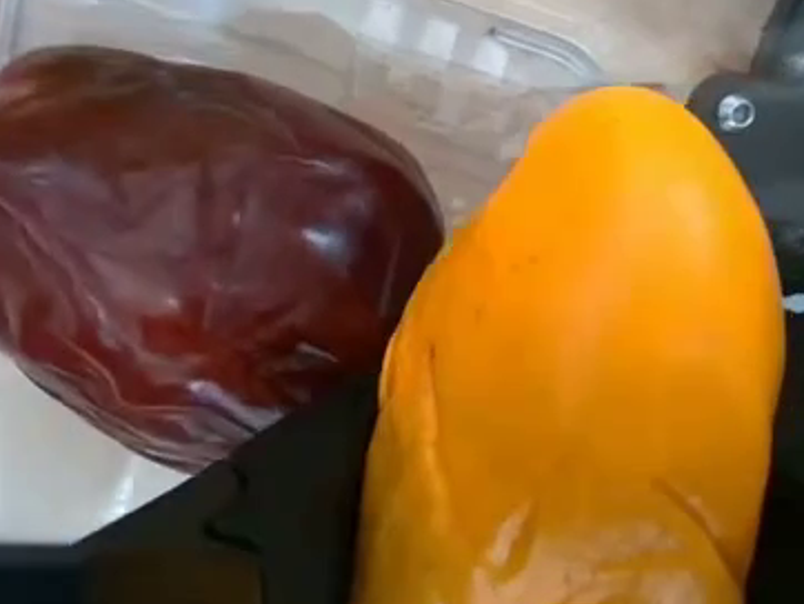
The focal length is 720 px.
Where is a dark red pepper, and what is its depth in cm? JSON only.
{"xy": [165, 238], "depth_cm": 10.3}
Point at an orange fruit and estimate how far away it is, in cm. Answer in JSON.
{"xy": [598, 407], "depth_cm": 7.2}
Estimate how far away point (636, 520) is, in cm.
7.1
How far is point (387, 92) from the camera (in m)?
0.17
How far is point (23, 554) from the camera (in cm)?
3.5
